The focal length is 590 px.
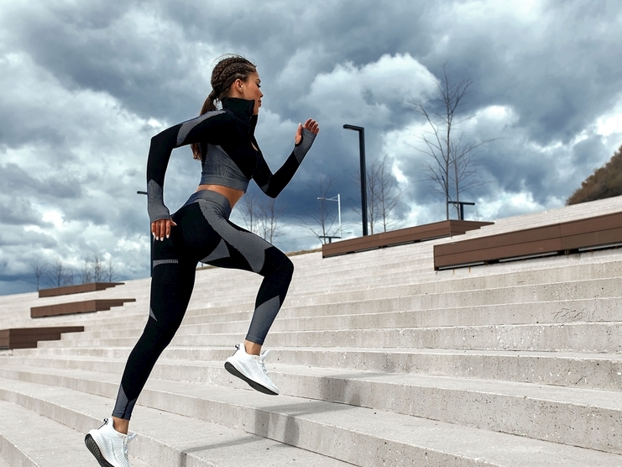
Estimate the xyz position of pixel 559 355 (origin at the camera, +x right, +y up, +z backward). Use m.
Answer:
(1.38, -0.68, -3.25)

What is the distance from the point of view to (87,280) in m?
55.0

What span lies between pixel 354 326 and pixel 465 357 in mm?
2363

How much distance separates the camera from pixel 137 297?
59.5ft

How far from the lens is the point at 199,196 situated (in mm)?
2985

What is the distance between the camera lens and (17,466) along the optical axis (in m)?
4.10

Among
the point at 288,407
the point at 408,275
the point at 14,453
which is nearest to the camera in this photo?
the point at 288,407

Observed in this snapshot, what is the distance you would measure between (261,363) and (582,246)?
6.22m

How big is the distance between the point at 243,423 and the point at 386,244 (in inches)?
509

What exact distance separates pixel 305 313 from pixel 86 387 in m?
2.64

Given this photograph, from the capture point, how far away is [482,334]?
13.9 feet

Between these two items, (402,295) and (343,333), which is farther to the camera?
(402,295)

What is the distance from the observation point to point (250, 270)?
3.23 m

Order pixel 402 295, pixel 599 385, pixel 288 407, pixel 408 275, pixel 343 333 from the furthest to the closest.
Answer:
pixel 408 275 > pixel 402 295 > pixel 343 333 > pixel 288 407 > pixel 599 385

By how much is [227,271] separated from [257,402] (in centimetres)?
1455

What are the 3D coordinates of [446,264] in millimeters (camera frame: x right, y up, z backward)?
(2251, -511, -9742)

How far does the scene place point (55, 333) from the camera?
41.9 feet

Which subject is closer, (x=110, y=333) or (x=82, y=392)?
(x=82, y=392)

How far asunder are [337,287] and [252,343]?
23.4ft

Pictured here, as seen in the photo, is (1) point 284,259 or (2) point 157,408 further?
(2) point 157,408

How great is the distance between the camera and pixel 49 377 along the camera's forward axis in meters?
7.78

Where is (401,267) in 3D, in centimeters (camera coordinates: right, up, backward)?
(169, -64, -1102)

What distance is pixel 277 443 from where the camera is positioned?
323 cm
